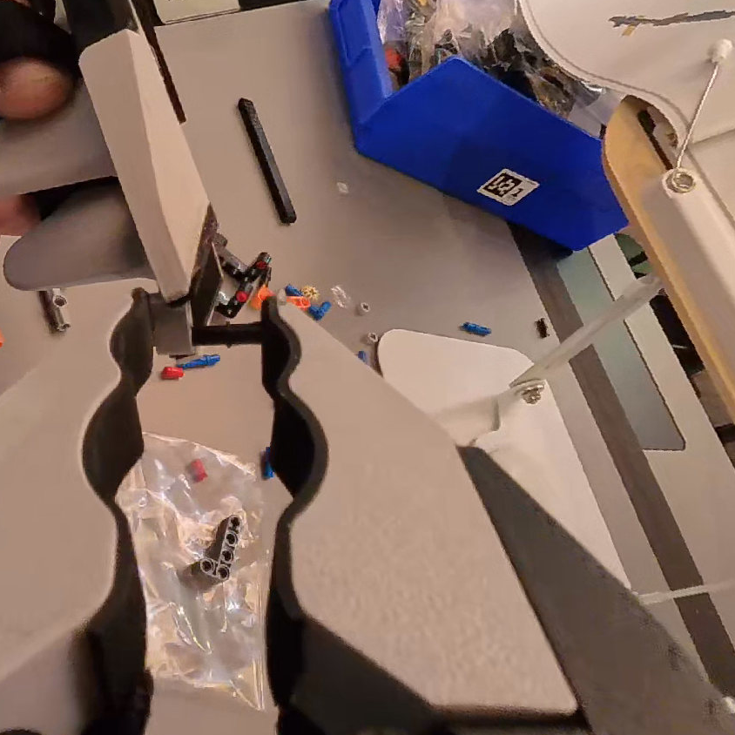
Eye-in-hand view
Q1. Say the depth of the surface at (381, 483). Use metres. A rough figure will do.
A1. About 0.09 metres.

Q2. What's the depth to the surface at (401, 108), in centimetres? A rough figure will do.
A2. About 51 centimetres.

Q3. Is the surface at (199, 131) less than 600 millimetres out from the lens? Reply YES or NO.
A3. YES.

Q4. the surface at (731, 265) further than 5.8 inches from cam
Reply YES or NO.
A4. YES.

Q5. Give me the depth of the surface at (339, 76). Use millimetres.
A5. About 593 millimetres.

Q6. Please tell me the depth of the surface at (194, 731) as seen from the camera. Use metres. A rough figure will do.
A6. About 0.27 metres.

